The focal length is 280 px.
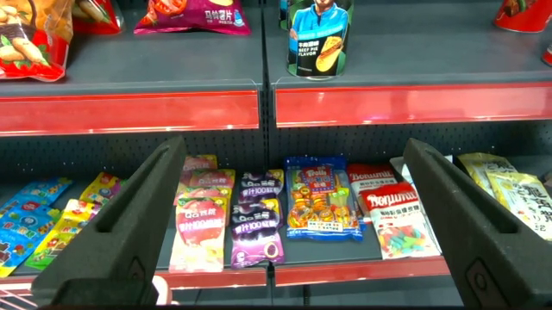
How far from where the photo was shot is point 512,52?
348 millimetres

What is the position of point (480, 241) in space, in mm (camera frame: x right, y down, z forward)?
(58, 23, 79)

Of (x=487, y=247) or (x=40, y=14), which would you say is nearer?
(x=487, y=247)

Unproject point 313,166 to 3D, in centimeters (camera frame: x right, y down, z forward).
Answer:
(9.5, 1.2, 72.4)

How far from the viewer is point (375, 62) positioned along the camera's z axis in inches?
12.77

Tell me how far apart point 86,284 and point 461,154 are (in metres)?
0.94

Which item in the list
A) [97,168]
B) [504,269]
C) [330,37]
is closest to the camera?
[504,269]

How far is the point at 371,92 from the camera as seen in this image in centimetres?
28.9

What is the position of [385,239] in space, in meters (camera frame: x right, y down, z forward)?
(0.238, 0.170, 0.607)

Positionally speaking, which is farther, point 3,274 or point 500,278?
point 3,274

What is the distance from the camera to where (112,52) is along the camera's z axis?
1.188 ft

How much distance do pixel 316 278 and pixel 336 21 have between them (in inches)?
20.15

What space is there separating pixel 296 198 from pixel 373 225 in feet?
0.61

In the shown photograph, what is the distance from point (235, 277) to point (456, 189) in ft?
1.82

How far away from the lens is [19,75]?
299 mm

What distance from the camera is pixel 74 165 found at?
763 millimetres

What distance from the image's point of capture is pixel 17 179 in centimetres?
77.2

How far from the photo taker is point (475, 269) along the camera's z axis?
82 millimetres

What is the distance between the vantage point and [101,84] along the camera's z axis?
11.38 inches

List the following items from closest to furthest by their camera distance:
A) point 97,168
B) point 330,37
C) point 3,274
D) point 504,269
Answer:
point 504,269, point 330,37, point 3,274, point 97,168

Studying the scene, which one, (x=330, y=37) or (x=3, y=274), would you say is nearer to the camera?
(x=330, y=37)

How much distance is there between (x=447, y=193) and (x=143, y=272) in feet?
0.34

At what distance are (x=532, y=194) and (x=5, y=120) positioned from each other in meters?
1.01
